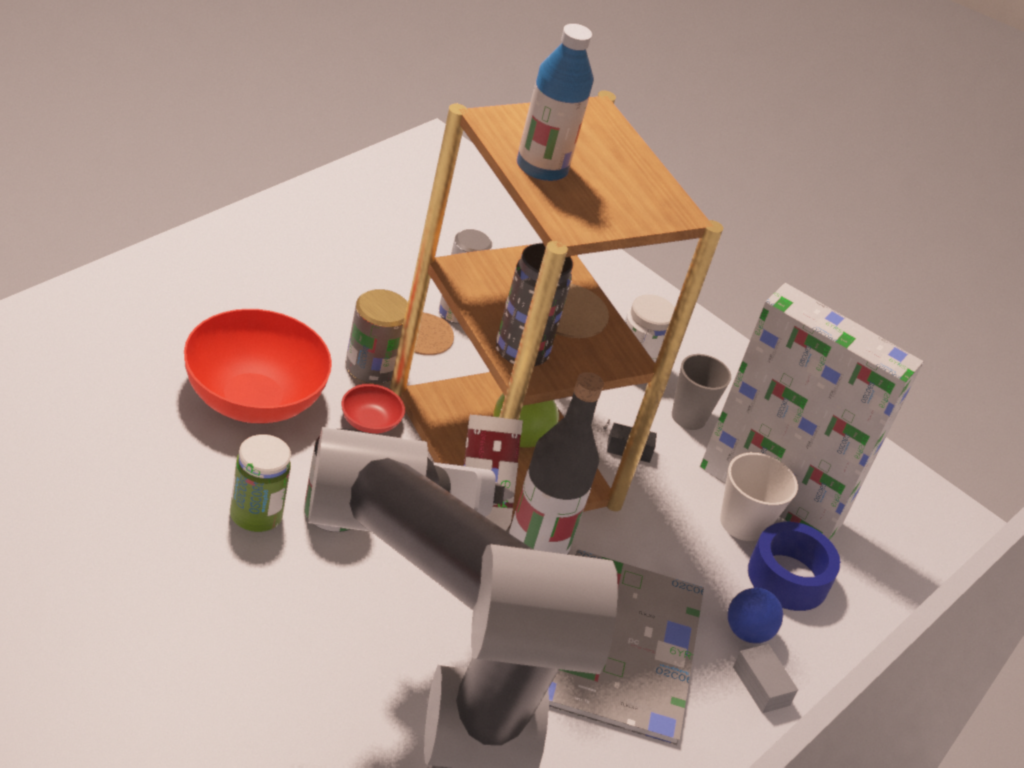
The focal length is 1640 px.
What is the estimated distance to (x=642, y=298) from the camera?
7.401 feet

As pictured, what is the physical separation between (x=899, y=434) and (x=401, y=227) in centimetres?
140.6

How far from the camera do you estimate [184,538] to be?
1.921m

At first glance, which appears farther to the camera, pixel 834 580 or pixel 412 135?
pixel 412 135

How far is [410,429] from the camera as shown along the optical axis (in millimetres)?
2133

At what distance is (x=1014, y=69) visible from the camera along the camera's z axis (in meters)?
4.724

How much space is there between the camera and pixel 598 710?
72.65 inches

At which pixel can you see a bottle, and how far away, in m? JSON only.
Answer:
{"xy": [557, 107], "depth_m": 1.745}

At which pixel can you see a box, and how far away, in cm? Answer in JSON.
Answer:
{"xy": [812, 404], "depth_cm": 203.6}

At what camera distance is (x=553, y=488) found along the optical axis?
6.142 feet

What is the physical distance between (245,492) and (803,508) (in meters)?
0.722

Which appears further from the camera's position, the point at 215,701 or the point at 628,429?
the point at 628,429

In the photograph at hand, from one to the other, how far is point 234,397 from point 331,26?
2228mm

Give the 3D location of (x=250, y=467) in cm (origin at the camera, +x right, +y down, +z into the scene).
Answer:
(-29.9, 9.6, 187.9)

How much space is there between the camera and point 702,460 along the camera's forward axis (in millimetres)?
2184

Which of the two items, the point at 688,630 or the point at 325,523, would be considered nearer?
the point at 325,523

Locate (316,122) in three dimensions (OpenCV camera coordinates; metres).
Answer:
(-0.454, -0.607, 3.807)

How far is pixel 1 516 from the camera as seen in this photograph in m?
1.889

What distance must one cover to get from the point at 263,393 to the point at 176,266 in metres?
0.275
